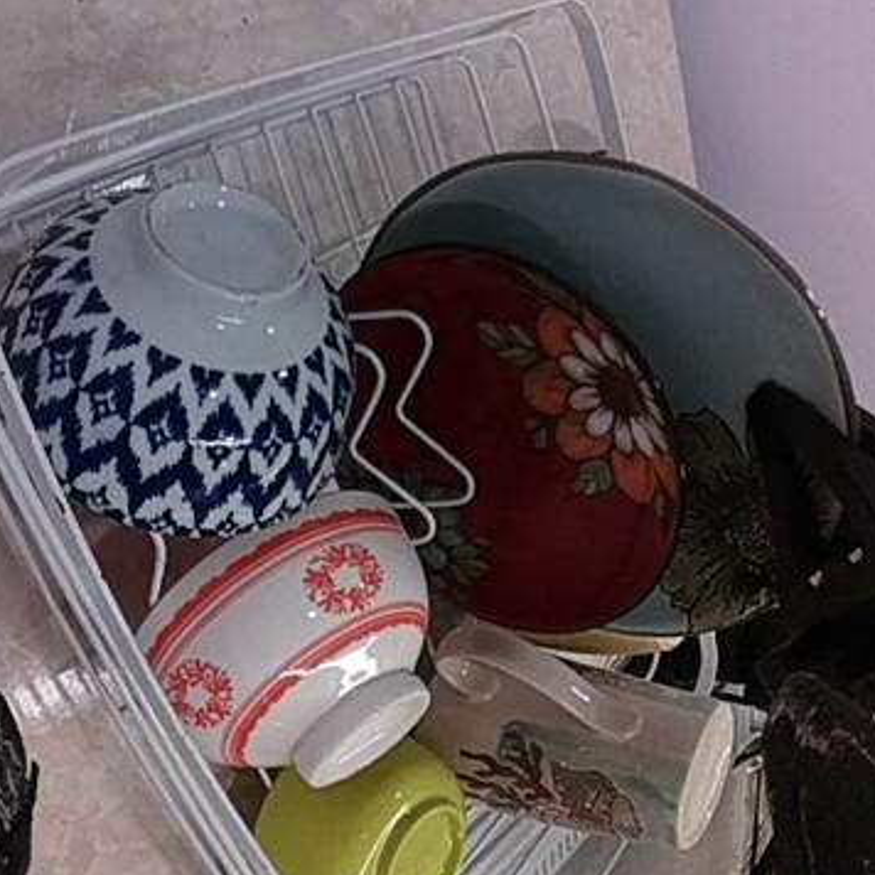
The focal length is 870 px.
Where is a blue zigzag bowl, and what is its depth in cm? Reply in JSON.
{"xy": [173, 333], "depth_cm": 20.7}
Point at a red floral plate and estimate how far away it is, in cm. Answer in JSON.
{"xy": [534, 394], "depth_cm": 29.4}
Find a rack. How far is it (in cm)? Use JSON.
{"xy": [333, 138], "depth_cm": 40.8}
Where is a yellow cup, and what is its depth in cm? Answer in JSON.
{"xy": [382, 836], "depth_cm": 30.9}
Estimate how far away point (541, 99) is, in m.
0.55
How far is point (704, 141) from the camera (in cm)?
82.8
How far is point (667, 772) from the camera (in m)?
0.32
